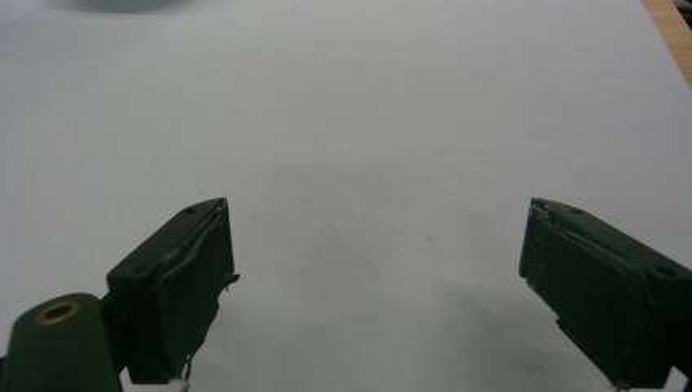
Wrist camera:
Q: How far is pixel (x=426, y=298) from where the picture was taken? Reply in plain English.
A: Along the camera's viewing axis, pixel (x=426, y=298) is 12.4 cm out.
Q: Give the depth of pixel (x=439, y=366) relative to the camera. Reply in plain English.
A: From where the picture was taken, pixel (x=439, y=366) is about 11.0 cm away.
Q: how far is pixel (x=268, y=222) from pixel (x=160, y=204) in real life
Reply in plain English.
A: The segment joining pixel (x=160, y=204) and pixel (x=268, y=222) has a length of 5.0 cm.
